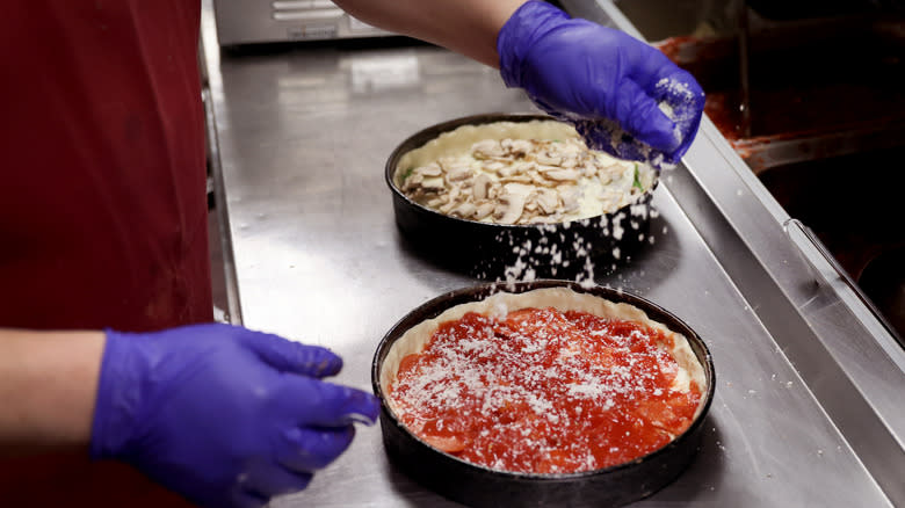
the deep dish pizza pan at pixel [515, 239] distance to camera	1127 mm
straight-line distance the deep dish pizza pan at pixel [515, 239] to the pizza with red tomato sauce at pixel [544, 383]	181 mm
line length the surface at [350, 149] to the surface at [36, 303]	542 mm
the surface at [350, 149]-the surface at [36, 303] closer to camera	The surface at [36, 303]
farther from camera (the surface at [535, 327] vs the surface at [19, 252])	The surface at [535, 327]
